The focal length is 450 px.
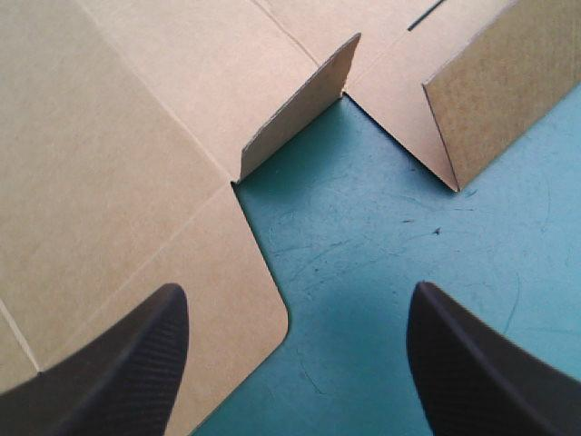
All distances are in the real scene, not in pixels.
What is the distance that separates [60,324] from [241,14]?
10.05 inches

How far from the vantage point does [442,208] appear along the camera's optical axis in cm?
29.0

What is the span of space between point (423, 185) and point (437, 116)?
7.0 cm

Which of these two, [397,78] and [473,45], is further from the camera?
[397,78]

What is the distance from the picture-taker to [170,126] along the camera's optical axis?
32.5 cm

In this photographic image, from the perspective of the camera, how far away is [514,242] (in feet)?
0.921

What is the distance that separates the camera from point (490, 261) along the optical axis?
0.281m

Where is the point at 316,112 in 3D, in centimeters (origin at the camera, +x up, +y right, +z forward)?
(5.7, 1.8, 30.0)

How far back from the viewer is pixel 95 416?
0.227 ft

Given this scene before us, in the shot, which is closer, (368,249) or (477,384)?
(477,384)

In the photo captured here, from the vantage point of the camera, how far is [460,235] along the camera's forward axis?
0.937 feet

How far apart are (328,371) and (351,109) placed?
0.568ft

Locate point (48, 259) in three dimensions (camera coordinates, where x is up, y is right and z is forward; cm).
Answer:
(-4.4, -17.0, 32.0)

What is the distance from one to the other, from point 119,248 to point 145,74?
0.130 metres

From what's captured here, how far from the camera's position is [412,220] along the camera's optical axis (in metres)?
0.291

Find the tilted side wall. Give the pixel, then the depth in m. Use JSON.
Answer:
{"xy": [490, 101], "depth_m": 0.250}

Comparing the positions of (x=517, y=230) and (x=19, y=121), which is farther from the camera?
(x=19, y=121)

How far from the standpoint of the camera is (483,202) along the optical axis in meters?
0.288
